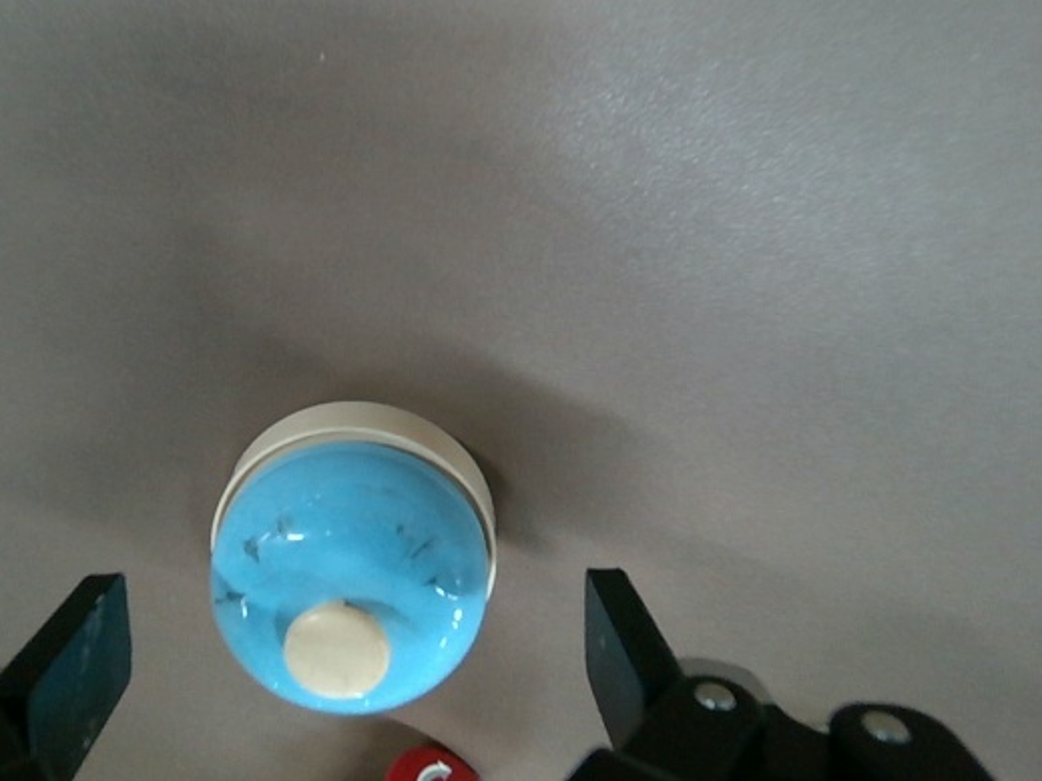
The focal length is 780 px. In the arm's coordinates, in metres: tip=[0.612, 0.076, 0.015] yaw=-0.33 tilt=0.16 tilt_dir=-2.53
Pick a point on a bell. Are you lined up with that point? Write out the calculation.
Bell: at (348, 581)
Spot straight below the gripper: (357, 585)
Offset right in the picture ≈ 0.000 m
Offset up in the picture ≈ 0.012 m
Picture right, in the arm's axes = (cos(yaw), sin(yaw)) = (cos(-0.33), sin(-0.33)) = (0.946, -0.324)
Picture up, in the arm's axes = (-sin(yaw), cos(yaw)) = (0.324, 0.946)
Move = offset right × picture right + offset up × picture up = 0.000 × (0.946, -0.324) + 0.012 × (0.324, 0.946) = (0.004, 0.011) m
Target = tip + move = (0.612, 0.076) + (0.004, 0.011) = (0.616, 0.087) m
Length of the move = √(0.004² + 0.011²) = 0.012 m
Lined up (within 0.02 m)? 0.012 < 0.02, so yes
